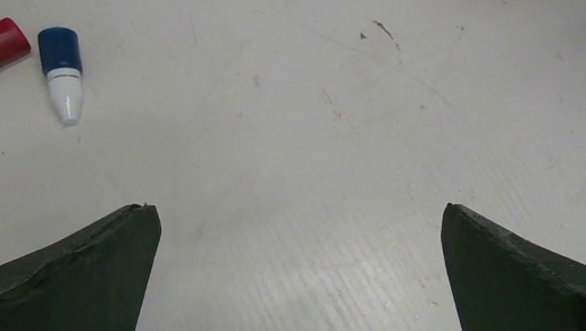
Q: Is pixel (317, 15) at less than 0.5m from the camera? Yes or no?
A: Yes.
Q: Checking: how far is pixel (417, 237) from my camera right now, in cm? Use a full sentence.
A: From where the picture was taken, pixel (417, 237) is about 27.5cm away.
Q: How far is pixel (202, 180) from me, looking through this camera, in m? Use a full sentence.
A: Pixel (202, 180) appears at a camera distance of 0.269m.
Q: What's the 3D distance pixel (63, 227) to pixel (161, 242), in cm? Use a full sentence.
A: Going straight from pixel (63, 227) to pixel (161, 242) covers 5.0cm.
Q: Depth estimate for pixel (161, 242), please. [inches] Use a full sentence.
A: Measured from the camera, pixel (161, 242) is 10.0in away.
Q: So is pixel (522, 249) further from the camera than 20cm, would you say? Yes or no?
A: No.
